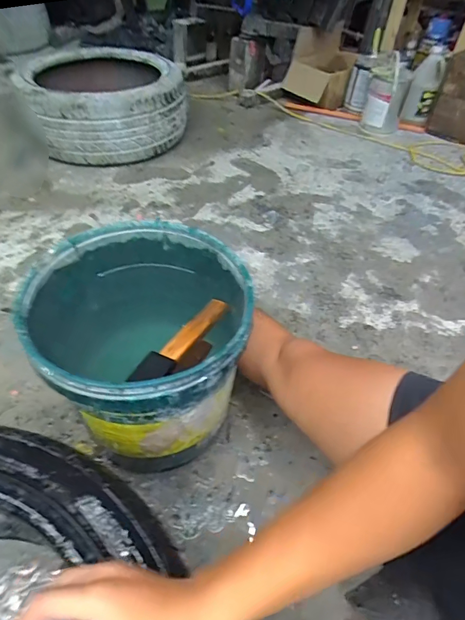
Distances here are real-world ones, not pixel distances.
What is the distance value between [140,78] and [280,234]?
97.5 cm

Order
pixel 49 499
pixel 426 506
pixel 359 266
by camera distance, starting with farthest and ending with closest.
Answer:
pixel 359 266, pixel 49 499, pixel 426 506

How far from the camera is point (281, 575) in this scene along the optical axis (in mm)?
288

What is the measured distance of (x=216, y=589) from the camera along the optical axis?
0.958 ft

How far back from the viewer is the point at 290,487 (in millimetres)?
665

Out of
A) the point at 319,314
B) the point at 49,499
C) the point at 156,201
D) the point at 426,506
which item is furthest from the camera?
the point at 156,201

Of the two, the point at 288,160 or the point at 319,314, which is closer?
the point at 319,314

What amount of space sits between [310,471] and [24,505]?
0.45 metres

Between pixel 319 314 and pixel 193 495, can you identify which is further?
pixel 319 314

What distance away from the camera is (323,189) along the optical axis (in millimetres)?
1332

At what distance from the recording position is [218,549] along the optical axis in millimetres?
611

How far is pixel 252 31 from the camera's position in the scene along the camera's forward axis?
1775mm

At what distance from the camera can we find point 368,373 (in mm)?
519

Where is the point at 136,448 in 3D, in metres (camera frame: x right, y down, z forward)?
(-0.144, 0.207, 0.582)

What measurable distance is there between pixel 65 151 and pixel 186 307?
955mm

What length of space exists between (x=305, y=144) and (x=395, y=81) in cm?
46.3

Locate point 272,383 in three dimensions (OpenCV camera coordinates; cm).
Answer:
(6.5, 11.8, 62.6)

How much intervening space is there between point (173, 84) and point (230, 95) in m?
0.67

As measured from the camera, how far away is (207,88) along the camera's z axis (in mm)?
2042

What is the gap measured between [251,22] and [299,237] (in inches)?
48.67

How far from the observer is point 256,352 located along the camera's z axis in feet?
2.24

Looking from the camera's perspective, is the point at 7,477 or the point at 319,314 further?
the point at 319,314

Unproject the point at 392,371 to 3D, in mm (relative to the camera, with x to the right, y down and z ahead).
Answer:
(213, 82, 517)
